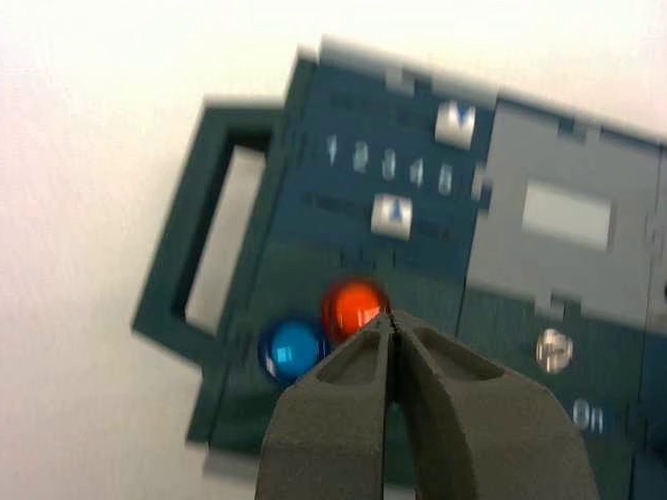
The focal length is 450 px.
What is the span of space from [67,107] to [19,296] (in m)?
0.126

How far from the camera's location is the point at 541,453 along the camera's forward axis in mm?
67

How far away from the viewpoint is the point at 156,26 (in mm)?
321

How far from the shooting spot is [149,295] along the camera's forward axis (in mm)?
210

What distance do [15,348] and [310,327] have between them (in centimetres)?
19.5

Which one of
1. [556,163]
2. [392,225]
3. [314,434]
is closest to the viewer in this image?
[314,434]

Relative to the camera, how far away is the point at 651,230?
0.766 ft

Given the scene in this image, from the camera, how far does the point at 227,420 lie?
20.1 cm

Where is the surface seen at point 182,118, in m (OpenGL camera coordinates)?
(-0.101, 0.089, -0.311)

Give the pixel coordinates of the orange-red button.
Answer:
[350, 304]

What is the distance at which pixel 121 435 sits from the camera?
0.272 meters

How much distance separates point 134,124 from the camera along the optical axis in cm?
30.9

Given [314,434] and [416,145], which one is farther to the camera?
[416,145]

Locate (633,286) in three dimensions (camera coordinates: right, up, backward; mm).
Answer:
(158, -20, -227)

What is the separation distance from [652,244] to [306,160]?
190mm

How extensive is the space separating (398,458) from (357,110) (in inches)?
6.74

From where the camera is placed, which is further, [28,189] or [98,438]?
[28,189]

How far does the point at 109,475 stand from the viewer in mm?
267
